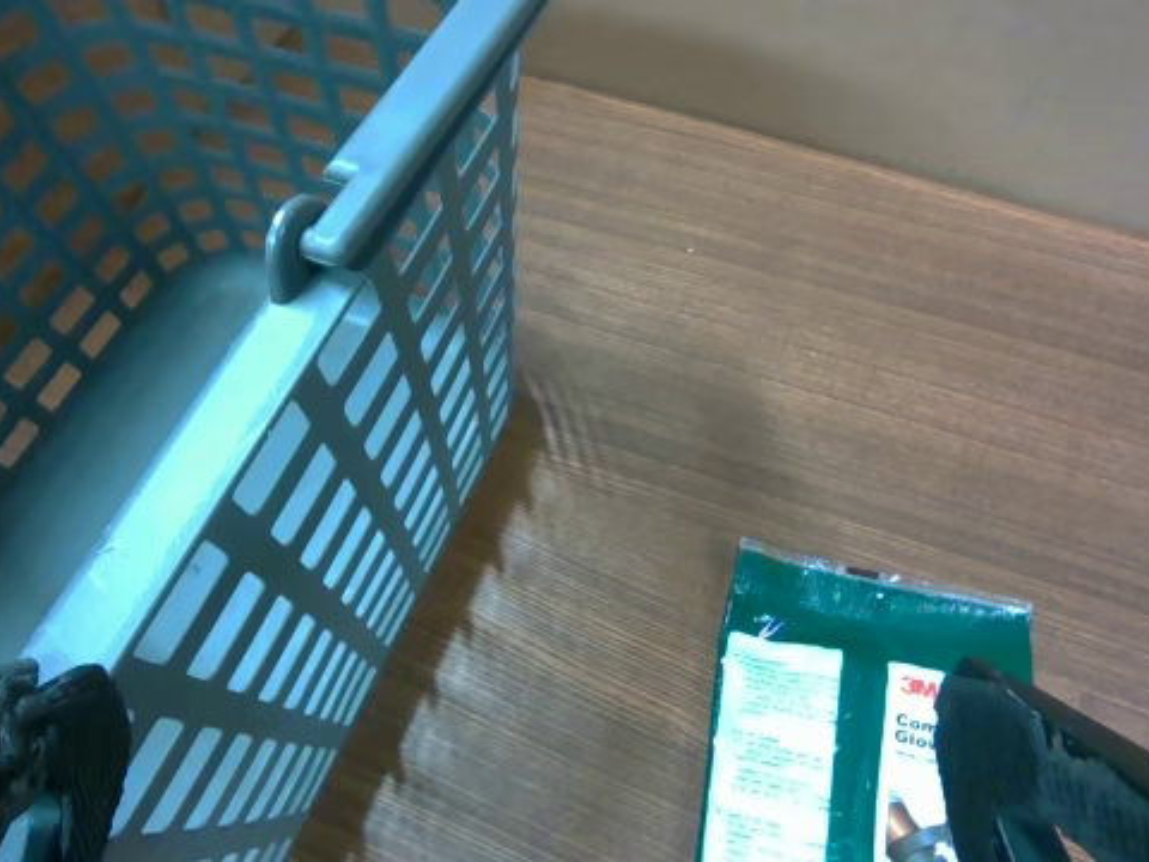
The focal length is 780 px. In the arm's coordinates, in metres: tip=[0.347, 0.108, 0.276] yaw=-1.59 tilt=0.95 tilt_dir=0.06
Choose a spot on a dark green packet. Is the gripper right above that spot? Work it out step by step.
Dark green packet: at (843, 642)
Going straight down, the gripper lands at: (591, 810)
Gap right in the picture ≈ 0.121 m
Gap up in the picture ≈ 0.072 m
Picture right, in the arm's axes = (cos(yaw), sin(yaw)) = (cos(-1.59), sin(-1.59)) = (-0.019, -1.000)
Picture up, in the arm's axes = (-sin(yaw), cos(yaw)) = (1.000, -0.019)
Move = gap right × picture right + gap up × picture up = 0.121 × (-0.019, -1.000) + 0.072 × (1.000, -0.019) = (0.070, -0.122) m
Target = tip + move = (0.347, 0.108) + (0.070, -0.122) = (0.417, -0.014) m
Distance to move = √(0.070² + (-0.122)²) = 0.141 m
Lined up (within 0.02 m)? 0.141 ≥ 0.02, so no
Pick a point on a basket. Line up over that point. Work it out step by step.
Basket: at (140, 396)
Going straight down, the gripper lands at: (591, 810)
Gap right in the picture ≈ -0.252 m
Gap up in the picture ≈ 0.210 m
Picture right, in the arm's axes = (cos(yaw), sin(yaw)) = (cos(-1.59), sin(-1.59)) = (-0.019, -1.000)
Picture up, in the arm's axes = (-sin(yaw), cos(yaw)) = (1.000, -0.019)
Move = gap right × picture right + gap up × picture up = -0.252 × (-0.019, -1.000) + 0.210 × (1.000, -0.019) = (0.215, 0.248) m
Target = tip + move = (0.347, 0.108) + (0.215, 0.248) = (0.562, 0.356) m
Distance to move = √(0.215² + 0.248²) = 0.328 m
Lined up already (within 0.02 m)? 0.328 ≥ 0.02, so no
